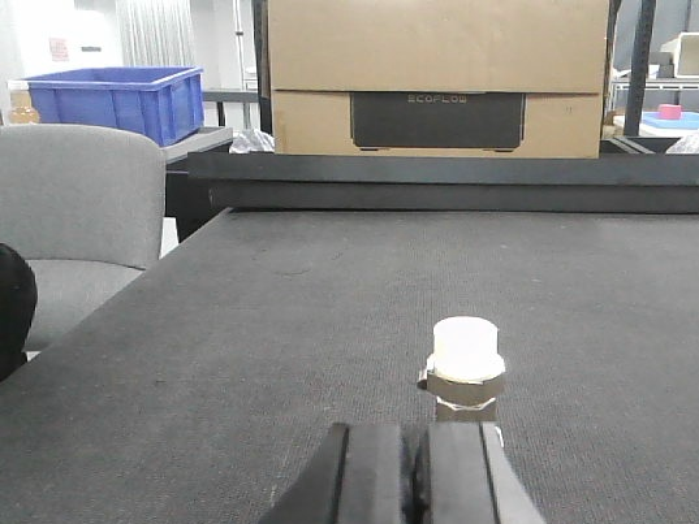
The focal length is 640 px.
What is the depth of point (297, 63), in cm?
83.5
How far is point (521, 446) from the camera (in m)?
0.391
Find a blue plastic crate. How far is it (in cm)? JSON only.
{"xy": [111, 98], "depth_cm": 132.6}
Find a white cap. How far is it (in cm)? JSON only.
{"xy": [466, 372], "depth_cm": 31.1}
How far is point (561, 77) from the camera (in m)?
0.843
